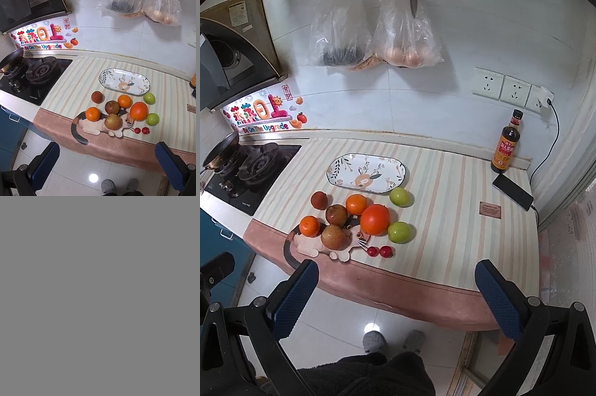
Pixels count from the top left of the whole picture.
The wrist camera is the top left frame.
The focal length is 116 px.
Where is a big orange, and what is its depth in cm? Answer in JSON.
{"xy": [138, 111], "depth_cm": 47.2}
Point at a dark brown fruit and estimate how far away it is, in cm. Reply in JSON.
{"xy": [96, 97], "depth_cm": 53.3}
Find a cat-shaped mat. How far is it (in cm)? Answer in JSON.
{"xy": [100, 125], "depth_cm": 50.9}
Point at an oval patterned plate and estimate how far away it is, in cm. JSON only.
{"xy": [124, 82], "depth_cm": 62.6}
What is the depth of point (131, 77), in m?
0.641
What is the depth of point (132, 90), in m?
0.592
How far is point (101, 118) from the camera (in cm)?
52.7
